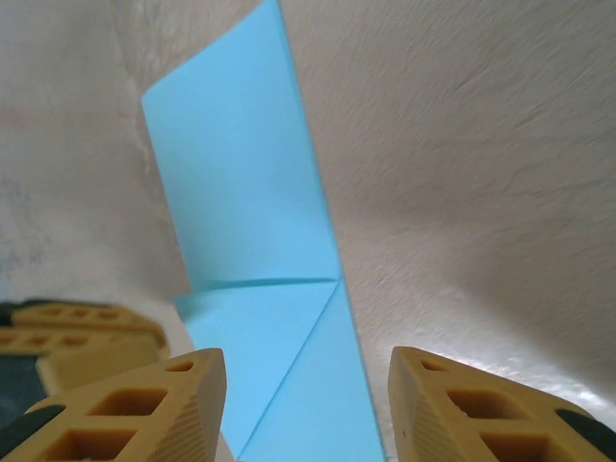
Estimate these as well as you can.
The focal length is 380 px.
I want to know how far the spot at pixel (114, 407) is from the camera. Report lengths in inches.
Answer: Around 2.8 in.
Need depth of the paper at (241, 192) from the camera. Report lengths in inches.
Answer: Around 6.3 in.
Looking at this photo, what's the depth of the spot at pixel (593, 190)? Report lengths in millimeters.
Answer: Around 82 mm.
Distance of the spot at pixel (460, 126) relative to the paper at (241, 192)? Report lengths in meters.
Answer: Around 0.092 m.
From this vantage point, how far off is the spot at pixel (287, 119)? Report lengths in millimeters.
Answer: Around 134 mm.
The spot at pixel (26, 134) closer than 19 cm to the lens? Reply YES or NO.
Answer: NO.
